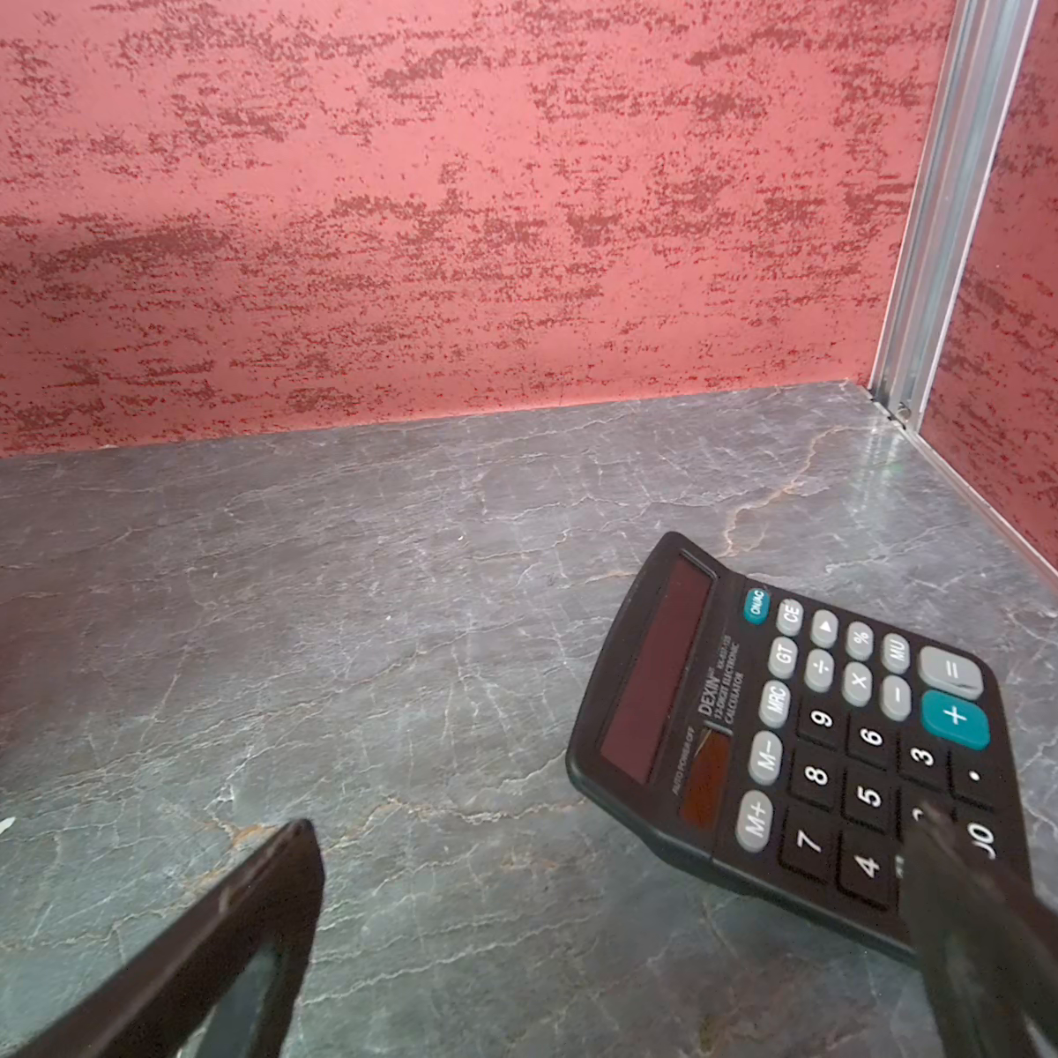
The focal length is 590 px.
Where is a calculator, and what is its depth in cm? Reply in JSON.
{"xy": [781, 725], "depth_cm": 21.0}
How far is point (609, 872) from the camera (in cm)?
19.8
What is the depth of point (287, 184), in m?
0.377
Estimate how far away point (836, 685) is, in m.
0.226
